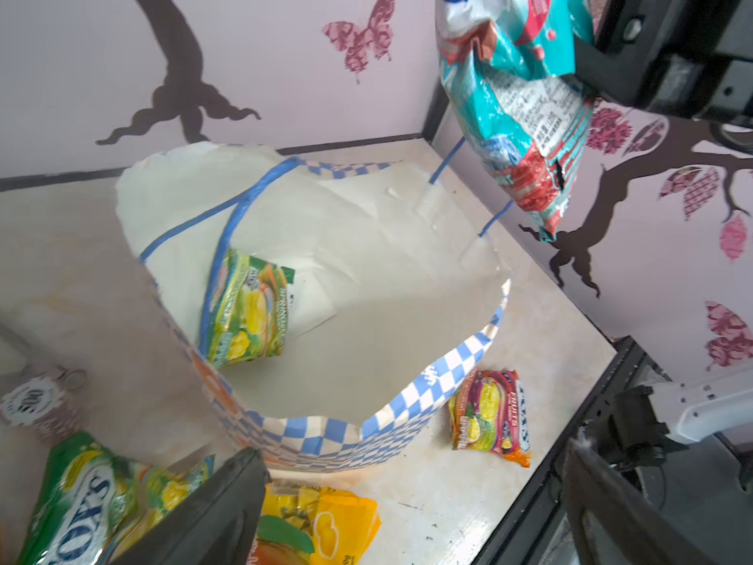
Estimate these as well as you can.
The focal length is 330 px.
the orange multicolour snack @ (488, 408) depth value:
47.3 cm
fingertip approach distance the cream checkered paper bag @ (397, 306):
32.3 cm
the cream checkered paper bag left/right from fingers:
Left: 1.6 cm
the orange multicolour snack @ (488, 408) left-right relation to gripper:
Right
